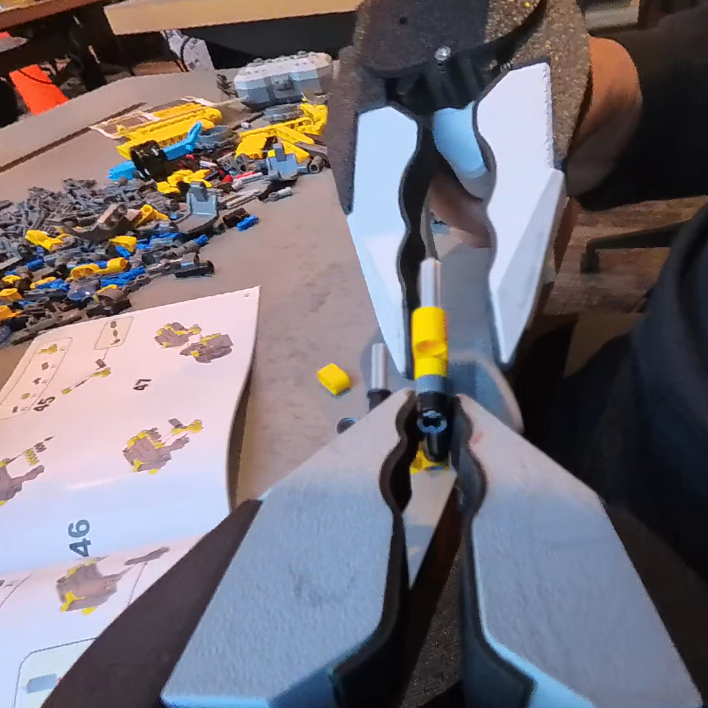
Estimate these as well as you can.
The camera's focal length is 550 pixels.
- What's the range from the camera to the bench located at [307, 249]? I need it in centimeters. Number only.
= 36.6
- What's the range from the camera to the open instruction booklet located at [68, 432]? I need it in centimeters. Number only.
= 24.3
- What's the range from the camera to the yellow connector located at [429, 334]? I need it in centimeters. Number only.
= 12.6
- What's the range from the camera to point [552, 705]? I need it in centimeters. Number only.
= 5.6
